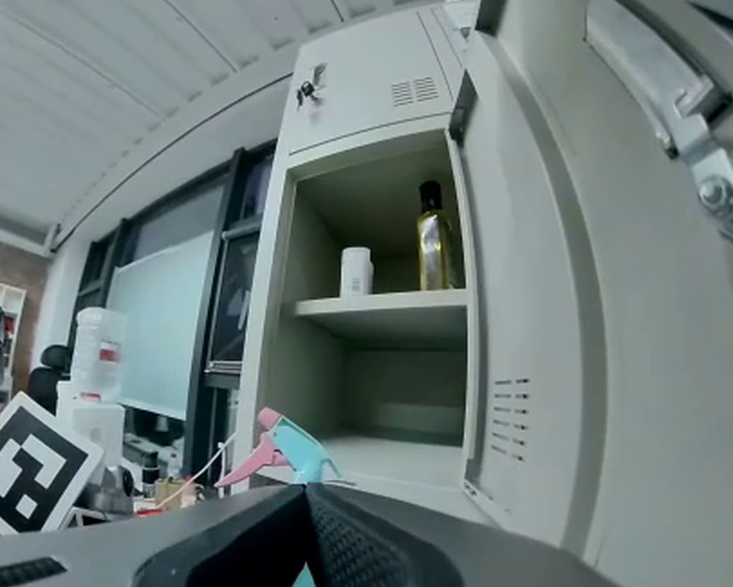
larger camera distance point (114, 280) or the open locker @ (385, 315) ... Point (114, 280)
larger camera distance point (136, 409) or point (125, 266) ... Point (125, 266)
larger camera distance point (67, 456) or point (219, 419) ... Point (219, 419)
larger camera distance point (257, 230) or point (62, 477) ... Point (257, 230)
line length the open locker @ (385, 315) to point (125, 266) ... 2.8 metres
